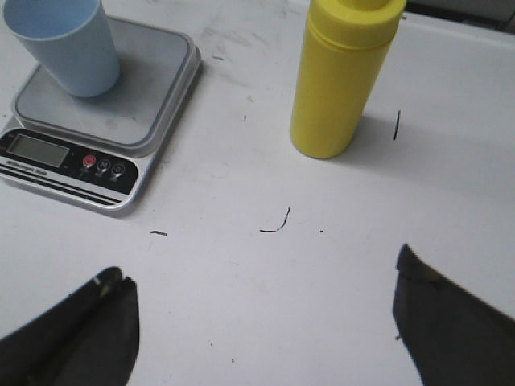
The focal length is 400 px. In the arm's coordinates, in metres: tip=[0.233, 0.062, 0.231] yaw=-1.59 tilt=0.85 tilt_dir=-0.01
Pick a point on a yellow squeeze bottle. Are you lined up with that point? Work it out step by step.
Yellow squeeze bottle: at (349, 34)
Spot straight below the gripper: (268, 359)
Error right in the image ≈ 0.057 m
Error up in the image ≈ 0.177 m
Image right, in the arm's axes = (cos(yaw), sin(yaw)) = (cos(-1.59), sin(-1.59)) = (-0.019, -1.000)
Image up, in the arm's axes = (-sin(yaw), cos(yaw)) = (1.000, -0.019)
Move = error right * image right + error up * image up = 0.057 * (-0.019, -1.000) + 0.177 * (1.000, -0.019) = (0.176, -0.060) m
Target = tip + move = (0.233, 0.062) + (0.176, -0.060) = (0.409, 0.002) m
Length of the move = sqrt(0.176^2 + (-0.060)^2) = 0.186 m
Lined up (within 0.02 m)? 0.186 >= 0.02, so no
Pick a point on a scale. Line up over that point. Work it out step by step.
Scale: at (83, 152)
Spot straight below the gripper: (268, 359)
Error right in the image ≈ -0.167 m
Error up in the image ≈ 0.176 m
Image right, in the arm's axes = (cos(yaw), sin(yaw)) = (cos(-1.59), sin(-1.59)) = (-0.019, -1.000)
Image up, in the arm's axes = (-sin(yaw), cos(yaw)) = (1.000, -0.019)
Move = error right * image right + error up * image up = -0.167 * (-0.019, -1.000) + 0.176 * (1.000, -0.019) = (0.179, 0.164) m
Target = tip + move = (0.233, 0.062) + (0.179, 0.164) = (0.412, 0.226) m
Length of the move = sqrt(0.179^2 + 0.164^2) = 0.243 m
Lined up to begin with (within 0.02 m)? 0.243 >= 0.02, so no
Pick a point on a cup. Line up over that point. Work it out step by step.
Cup: at (84, 36)
Spot straight below the gripper: (268, 359)
Error right in the image ≈ -0.136 m
Error up in the image ≈ 0.221 m
Image right, in the arm's axes = (cos(yaw), sin(yaw)) = (cos(-1.59), sin(-1.59)) = (-0.019, -1.000)
Image up, in the arm's axes = (-sin(yaw), cos(yaw)) = (1.000, -0.019)
Move = error right * image right + error up * image up = -0.136 * (-0.019, -1.000) + 0.221 * (1.000, -0.019) = (0.224, 0.132) m
Target = tip + move = (0.233, 0.062) + (0.224, 0.132) = (0.457, 0.194) m
Length of the move = sqrt(0.224^2 + 0.132^2) = 0.260 m
Lined up to begin with (within 0.02 m)? 0.260 >= 0.02, so no
